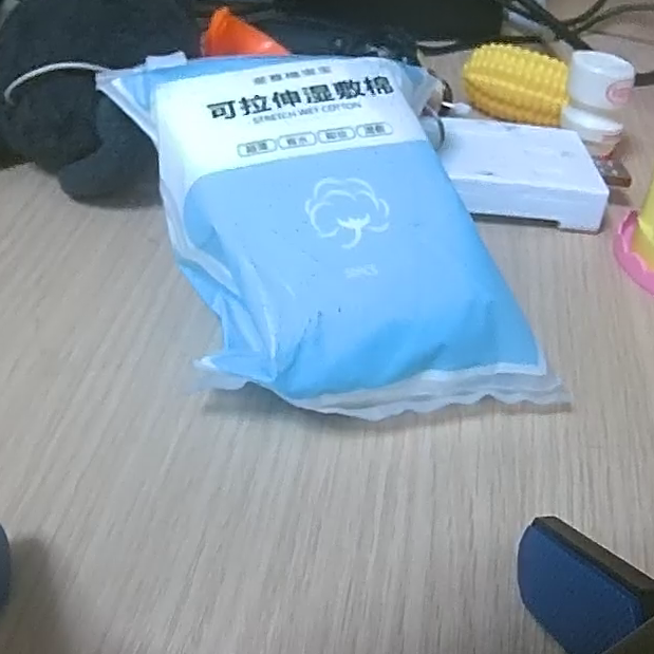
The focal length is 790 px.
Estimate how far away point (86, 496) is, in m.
0.168
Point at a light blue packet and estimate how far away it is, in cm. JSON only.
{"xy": [356, 293], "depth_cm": 16.9}
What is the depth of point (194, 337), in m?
0.208
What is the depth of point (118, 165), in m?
0.242
